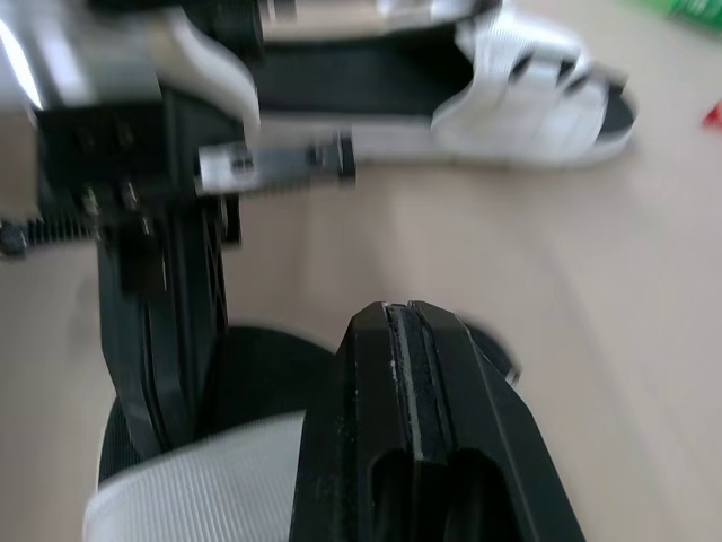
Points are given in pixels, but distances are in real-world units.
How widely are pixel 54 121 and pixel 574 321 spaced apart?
21.1 centimetres

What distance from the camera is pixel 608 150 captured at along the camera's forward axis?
25.9 centimetres

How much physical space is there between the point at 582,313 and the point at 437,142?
114 mm

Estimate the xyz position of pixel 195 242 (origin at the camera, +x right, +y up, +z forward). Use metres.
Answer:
(-0.049, 0.009, 0.128)

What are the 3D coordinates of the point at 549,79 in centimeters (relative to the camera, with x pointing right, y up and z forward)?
(9.1, 9.3, 21.3)

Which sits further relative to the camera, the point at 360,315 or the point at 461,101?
the point at 461,101

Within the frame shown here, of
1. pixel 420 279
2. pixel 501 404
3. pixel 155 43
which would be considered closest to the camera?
pixel 501 404

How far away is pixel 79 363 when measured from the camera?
159mm

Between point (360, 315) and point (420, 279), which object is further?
point (420, 279)

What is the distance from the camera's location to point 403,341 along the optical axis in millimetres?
72

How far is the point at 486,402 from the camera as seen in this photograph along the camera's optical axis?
62 mm

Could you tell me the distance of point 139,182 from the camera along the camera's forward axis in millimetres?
106

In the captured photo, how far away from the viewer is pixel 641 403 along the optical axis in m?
0.189

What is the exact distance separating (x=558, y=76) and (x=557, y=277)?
0.325 ft

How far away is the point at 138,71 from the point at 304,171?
0.147 feet

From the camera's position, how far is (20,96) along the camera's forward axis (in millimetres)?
92

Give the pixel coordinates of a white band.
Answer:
(192, 497)

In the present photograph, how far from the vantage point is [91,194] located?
0.104 meters
